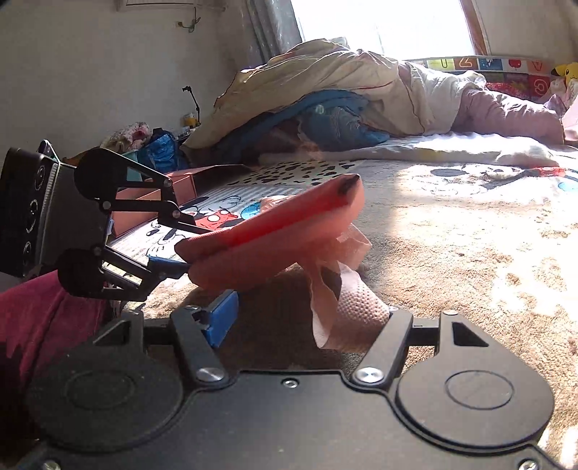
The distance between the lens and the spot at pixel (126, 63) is 1549 mm.
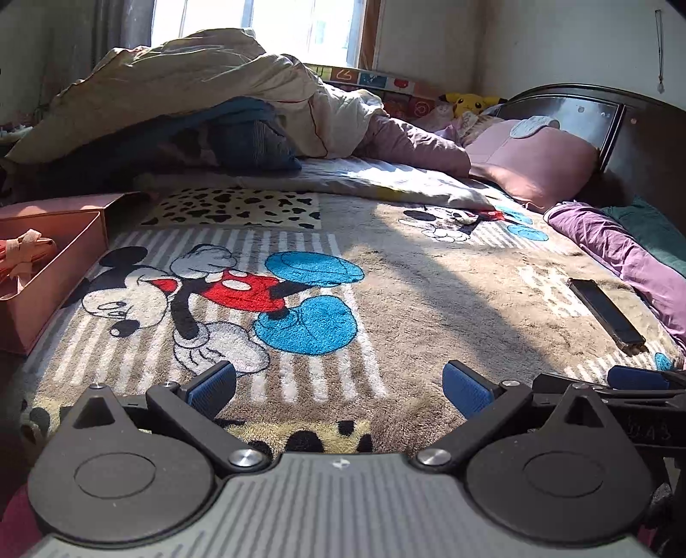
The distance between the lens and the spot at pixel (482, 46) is 1531 mm.
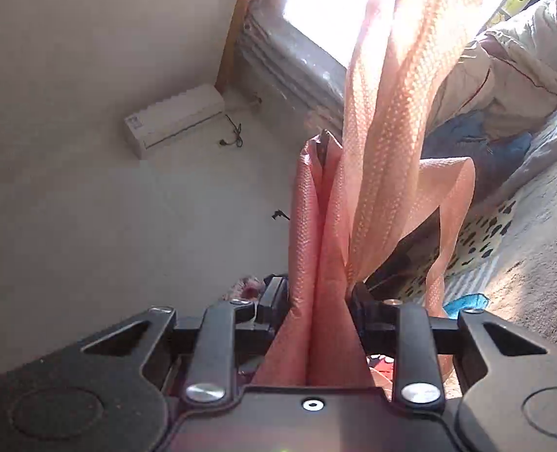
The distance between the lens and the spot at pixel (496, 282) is 337 mm.
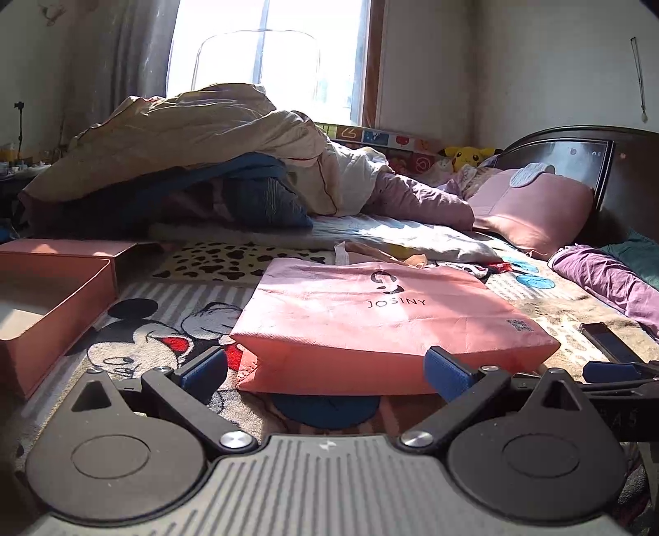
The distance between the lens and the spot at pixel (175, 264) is 504 mm.
